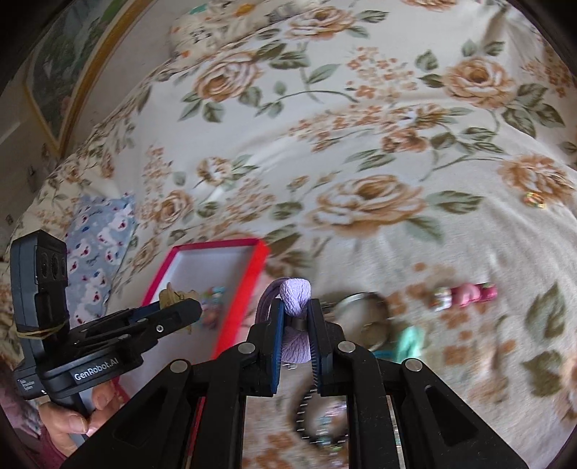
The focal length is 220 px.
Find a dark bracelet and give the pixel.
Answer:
(320, 418)

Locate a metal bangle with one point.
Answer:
(364, 318)

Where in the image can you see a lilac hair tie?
[296, 294]

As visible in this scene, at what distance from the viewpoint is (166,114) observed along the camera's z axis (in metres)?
0.45

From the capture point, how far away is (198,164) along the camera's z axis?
0.51 metres

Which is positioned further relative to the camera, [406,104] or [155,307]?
[406,104]

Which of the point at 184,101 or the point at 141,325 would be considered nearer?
the point at 141,325

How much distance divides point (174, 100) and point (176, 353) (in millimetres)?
579

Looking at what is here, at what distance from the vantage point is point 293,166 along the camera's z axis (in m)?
0.42

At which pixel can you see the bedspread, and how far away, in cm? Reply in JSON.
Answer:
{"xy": [324, 144], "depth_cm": 41.0}

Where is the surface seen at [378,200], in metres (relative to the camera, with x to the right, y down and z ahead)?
(0.108, -0.059, 0.261)

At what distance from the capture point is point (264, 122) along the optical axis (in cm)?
44.2

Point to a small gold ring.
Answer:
(534,199)

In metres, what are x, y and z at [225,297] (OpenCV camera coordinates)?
(-0.087, 0.066, 0.276)

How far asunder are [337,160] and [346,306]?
26.6 cm

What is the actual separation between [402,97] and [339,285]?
40.2 centimetres

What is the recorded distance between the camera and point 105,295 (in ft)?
1.69

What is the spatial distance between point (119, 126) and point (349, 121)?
0.74 metres

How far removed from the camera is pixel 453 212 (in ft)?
0.64

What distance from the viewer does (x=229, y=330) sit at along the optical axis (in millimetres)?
220

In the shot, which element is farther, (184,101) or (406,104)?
(184,101)

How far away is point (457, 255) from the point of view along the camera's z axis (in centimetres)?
16.8

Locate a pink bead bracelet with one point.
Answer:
(465, 294)
